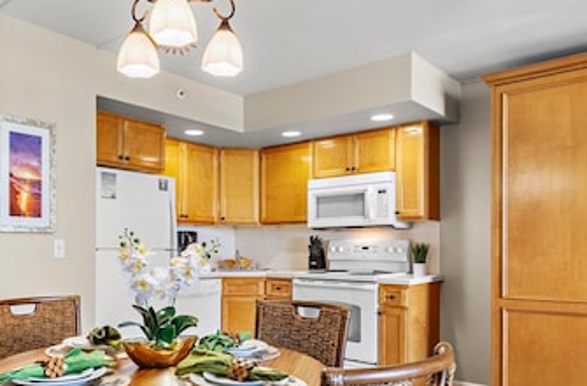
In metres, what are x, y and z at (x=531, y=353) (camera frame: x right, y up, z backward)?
(1.48, -1.02, -3.45)

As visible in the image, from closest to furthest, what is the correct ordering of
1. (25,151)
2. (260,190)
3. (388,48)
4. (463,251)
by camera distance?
1. (25,151)
2. (388,48)
3. (463,251)
4. (260,190)

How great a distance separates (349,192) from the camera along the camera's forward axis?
443 centimetres

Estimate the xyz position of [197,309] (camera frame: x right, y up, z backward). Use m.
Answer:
(-0.82, -0.99, -4.30)

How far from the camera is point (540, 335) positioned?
3.43m

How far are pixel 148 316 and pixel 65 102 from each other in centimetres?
193

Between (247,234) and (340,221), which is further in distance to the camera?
(247,234)

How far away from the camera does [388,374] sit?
3.20 feet

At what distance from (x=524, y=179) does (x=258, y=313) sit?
6.84 feet

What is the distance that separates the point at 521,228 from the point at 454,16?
1.38 meters

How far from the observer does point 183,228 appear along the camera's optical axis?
4.91 metres

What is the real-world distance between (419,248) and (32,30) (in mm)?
3189

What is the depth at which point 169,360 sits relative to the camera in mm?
1666

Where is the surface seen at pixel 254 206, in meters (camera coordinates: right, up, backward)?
(-0.39, -0.14, -5.08)

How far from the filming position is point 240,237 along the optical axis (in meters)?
5.47

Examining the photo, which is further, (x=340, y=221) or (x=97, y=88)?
(x=340, y=221)

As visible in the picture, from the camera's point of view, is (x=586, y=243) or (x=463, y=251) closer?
(x=586, y=243)

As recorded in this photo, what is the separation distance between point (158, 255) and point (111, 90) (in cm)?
121

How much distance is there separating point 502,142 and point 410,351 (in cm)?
158

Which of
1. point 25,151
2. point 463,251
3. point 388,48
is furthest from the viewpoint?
point 463,251

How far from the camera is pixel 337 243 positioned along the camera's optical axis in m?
4.78

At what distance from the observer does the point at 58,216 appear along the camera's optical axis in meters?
3.00

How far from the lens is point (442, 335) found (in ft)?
14.3
